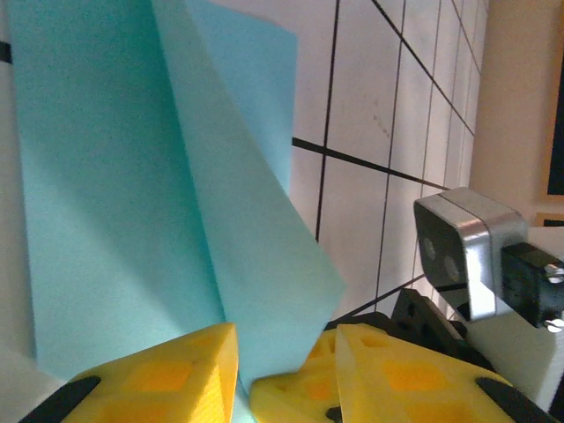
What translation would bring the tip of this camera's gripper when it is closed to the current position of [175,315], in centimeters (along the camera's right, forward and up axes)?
(-3.6, 2.2, 0.0)

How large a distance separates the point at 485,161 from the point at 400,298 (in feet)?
1.768

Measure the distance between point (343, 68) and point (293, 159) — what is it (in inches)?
2.68

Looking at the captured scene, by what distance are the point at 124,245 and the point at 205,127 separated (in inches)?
1.67

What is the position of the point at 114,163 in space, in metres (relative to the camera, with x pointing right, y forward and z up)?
(-0.045, 0.094, 0.014)

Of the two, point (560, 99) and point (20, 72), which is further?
point (560, 99)

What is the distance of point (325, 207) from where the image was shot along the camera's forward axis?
0.625 feet

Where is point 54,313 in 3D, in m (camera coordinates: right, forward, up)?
(-0.056, 0.085, -0.025)

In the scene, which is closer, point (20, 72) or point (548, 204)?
point (20, 72)

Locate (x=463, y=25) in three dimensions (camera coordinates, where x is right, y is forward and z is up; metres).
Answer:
(0.230, 0.433, 0.235)

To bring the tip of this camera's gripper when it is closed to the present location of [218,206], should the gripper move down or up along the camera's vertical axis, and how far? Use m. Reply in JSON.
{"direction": "up", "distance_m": 0.036}

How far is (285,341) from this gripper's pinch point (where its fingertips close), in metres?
0.046

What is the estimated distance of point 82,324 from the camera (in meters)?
0.091

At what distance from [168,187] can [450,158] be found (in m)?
0.424

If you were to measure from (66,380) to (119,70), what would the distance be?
0.082 meters

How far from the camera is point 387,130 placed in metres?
0.253

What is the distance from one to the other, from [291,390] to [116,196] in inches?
3.88

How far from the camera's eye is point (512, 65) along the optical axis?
1.971 ft

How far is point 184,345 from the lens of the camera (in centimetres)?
7.7

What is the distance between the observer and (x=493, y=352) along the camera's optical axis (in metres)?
0.145

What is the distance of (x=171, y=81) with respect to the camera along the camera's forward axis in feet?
0.339

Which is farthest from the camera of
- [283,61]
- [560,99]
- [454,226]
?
[560,99]

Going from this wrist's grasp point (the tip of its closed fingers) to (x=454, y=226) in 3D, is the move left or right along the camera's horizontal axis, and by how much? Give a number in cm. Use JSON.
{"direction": "right", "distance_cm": 5.9}

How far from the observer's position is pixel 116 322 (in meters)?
0.099

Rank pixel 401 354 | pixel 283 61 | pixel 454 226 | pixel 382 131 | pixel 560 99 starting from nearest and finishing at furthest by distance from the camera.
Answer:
pixel 401 354 < pixel 454 226 < pixel 283 61 < pixel 382 131 < pixel 560 99

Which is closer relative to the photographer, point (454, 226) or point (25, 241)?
point (25, 241)

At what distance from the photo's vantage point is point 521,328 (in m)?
0.129
